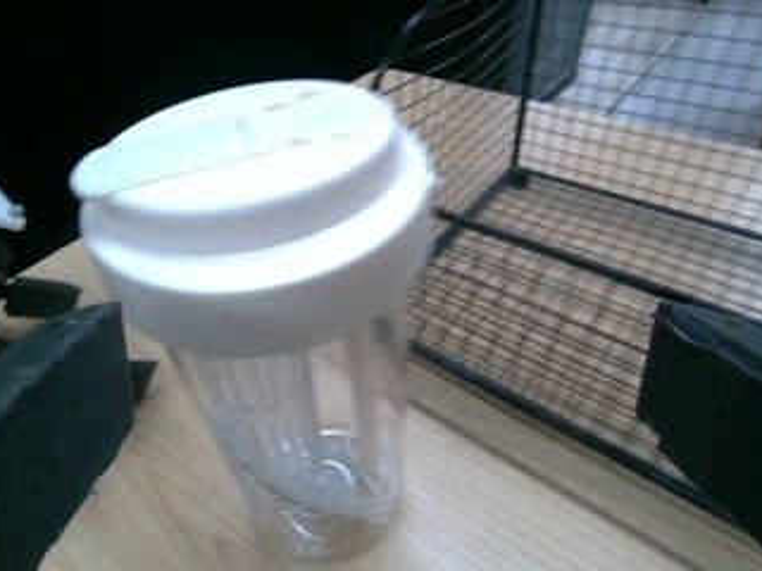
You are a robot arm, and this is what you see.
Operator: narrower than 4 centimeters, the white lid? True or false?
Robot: false
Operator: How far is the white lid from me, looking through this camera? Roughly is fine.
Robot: Looking through the camera, the white lid is about 10 centimeters away.
